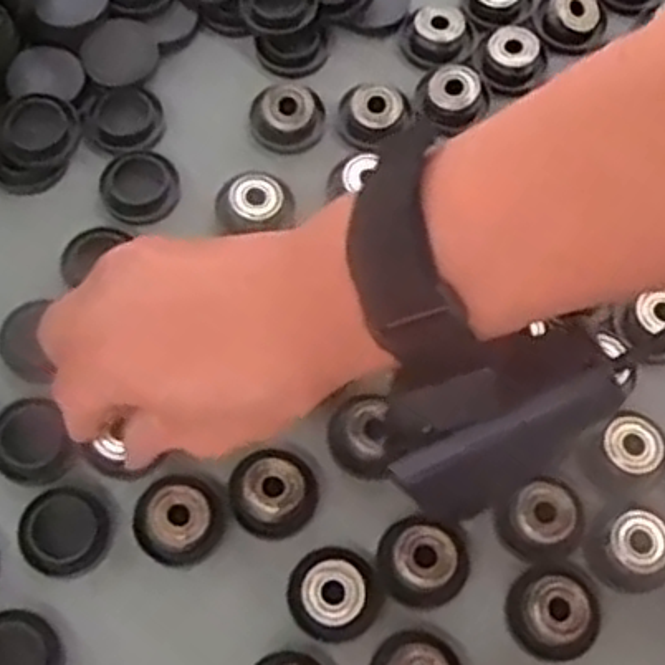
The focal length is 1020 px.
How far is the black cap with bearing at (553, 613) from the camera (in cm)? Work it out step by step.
Edges: (505, 613), (600, 613)
Real size ≈ 3.3 cm
Apparent size = 600 − 505 = 95 px
Depth = focal length × real size / apparent size = 1020 × 3.3 / 95 = 35.4 cm
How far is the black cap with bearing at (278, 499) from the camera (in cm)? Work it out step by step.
Edges: (273, 448), (273, 539)
Real size ≈ 3.3 cm
Apparent size = 539 − 448 = 91 px
Depth = focal length × real size / apparent size = 1020 × 3.3 / 91 = 37.0 cm
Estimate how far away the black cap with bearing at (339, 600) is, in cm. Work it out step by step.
Edges: (333, 546), (333, 643)
Real size ≈ 3.3 cm
Apparent size = 643 − 546 = 97 px
Depth = focal length × real size / apparent size = 1020 × 3.3 / 97 = 34.7 cm
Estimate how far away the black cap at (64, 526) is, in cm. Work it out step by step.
Edges: (17, 531), (110, 531)
Real size ≈ 3.3 cm
Apparent size = 110 − 17 = 93 px
Depth = focal length × real size / apparent size = 1020 × 3.3 / 93 = 36.2 cm
